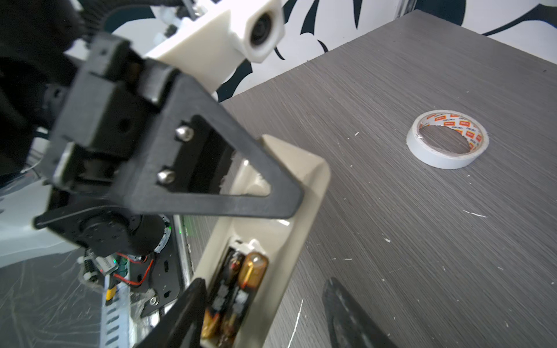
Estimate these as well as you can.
**Question:** If this camera image were flipped horizontally twice, which side of the tape roll at (439, 158) would the battery at (225, 283) be on: left or right?
**Answer:** left

**Question:** When the battery at (225, 283) and the tape roll at (439, 158) are slid together sideways, which edge of the tape roll at (439, 158) makes contact, left or right?
**Answer:** left

